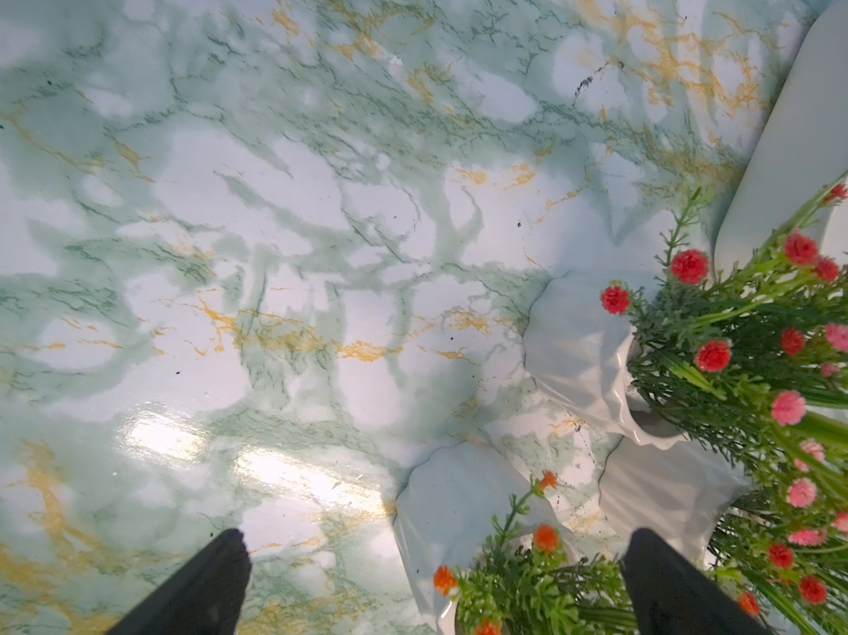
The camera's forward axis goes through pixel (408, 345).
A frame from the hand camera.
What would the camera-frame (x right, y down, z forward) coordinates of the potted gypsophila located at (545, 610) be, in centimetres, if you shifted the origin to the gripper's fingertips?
(4.0, 4.0, 3.9)

